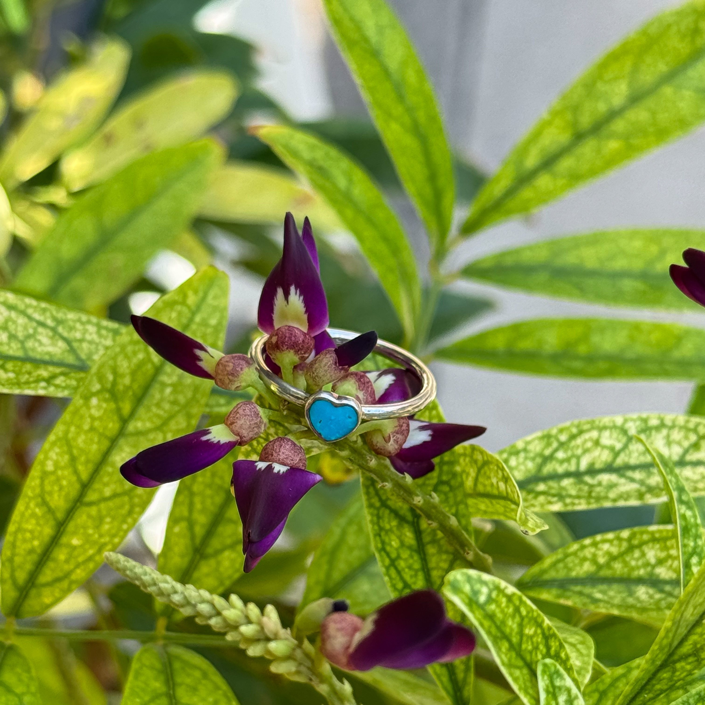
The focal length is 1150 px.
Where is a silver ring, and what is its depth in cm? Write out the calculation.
Position in the image: (350, 401)
Edges: (266, 384), (434, 392)
Size in pixels = sqrt((434 - 266)^2 + (392 - 384)^2) = 168 px
Actual size ≈ 1.9 cm
Distance = focal length * actual size / size in pixels = 1150 * 1.9 / 168 = 13.0 cm
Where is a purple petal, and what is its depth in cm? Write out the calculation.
Position in the image: (292, 289)
Edges: (290, 213), (297, 327)
Size in pixels = sqrt((297 - 290)^2 + (327 - 213)^2) = 114 px
Actual size ≈ 1.3 cm
Distance = focal length * actual size / size in pixels = 1150 * 1.3 / 114 = 13.1 cm
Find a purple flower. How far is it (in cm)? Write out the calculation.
Position in the image: (395, 635)
Edges: (321, 641), (469, 629)
Size in pixels = sqrt((469 - 321)^2 + (641 - 629)^2) = 148 px
Actual size ≈ 1.5 cm
Distance = focal length * actual size / size in pixels = 1150 * 1.5 / 148 = 11.7 cm
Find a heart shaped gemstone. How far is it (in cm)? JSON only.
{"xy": [333, 418], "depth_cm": 12.4}
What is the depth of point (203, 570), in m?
0.163
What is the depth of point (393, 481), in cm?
13.2
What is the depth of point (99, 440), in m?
0.149
